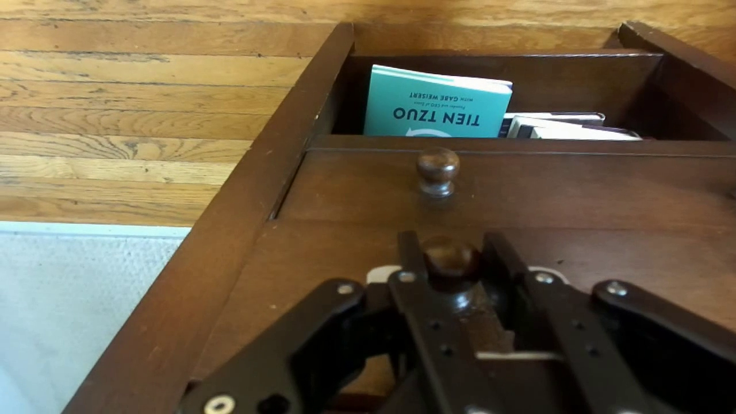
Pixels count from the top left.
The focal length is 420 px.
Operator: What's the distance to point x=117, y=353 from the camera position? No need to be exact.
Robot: approx. 0.16 metres
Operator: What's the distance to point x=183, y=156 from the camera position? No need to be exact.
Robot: approx. 0.85 metres
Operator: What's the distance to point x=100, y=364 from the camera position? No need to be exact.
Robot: approx. 0.16 metres
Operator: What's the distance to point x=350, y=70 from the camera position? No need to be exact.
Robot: approx. 0.53 metres
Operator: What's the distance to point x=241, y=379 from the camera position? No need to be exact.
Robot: approx. 0.09 metres
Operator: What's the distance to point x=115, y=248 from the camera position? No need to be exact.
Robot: approx. 1.00 metres
